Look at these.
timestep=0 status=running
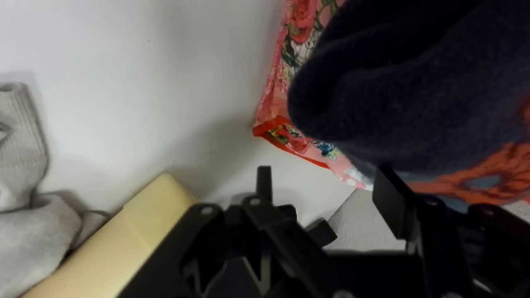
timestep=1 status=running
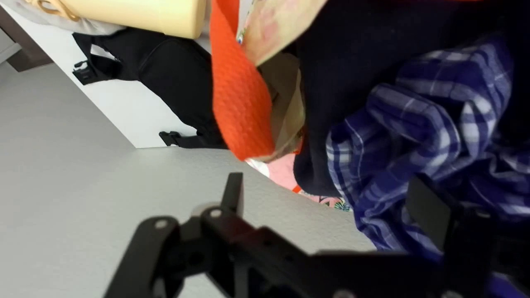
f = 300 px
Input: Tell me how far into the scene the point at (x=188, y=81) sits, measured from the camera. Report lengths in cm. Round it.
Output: 53 centimeters
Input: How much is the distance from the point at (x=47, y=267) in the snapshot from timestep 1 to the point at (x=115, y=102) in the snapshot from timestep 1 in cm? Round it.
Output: 38 centimeters
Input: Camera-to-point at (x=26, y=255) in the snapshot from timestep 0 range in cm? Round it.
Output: 23 centimeters
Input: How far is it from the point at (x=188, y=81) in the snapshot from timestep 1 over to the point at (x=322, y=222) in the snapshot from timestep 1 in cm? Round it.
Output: 34 centimeters
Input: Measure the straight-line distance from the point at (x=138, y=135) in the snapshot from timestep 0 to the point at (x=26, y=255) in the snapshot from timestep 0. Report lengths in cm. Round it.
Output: 12 centimeters
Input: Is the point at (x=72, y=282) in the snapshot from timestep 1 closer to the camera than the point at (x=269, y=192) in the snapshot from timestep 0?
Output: No
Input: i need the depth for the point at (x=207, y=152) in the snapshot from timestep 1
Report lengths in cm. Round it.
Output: 75 centimeters
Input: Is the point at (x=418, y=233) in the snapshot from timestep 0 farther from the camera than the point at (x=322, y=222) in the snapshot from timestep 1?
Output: No
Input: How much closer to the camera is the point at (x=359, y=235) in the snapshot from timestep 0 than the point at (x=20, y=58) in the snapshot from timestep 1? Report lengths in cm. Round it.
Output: 129 centimeters
